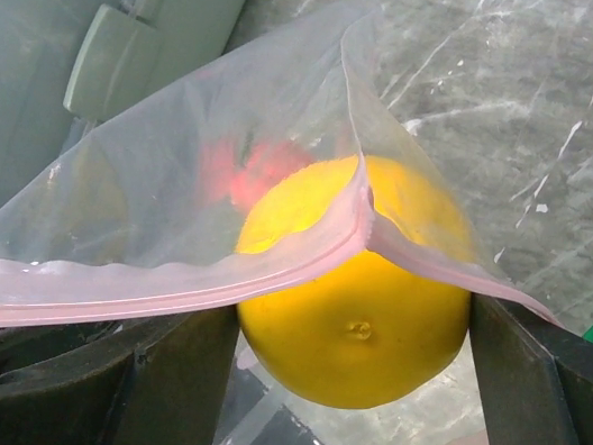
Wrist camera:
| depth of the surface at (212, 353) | 5.0 in |
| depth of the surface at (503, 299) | 4.5 in |
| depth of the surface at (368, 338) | 4.7 in |
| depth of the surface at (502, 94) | 13.3 in |
